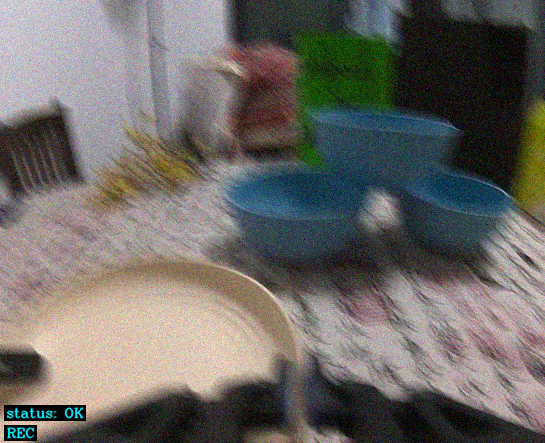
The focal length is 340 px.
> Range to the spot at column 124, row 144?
about 183.3 cm
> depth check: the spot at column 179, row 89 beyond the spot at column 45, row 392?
yes
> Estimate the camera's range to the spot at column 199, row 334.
about 18.5 cm
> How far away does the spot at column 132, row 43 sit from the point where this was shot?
about 161.7 cm
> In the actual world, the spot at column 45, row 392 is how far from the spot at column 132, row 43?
about 194.7 cm
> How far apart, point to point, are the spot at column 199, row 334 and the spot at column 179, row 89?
about 186.6 cm
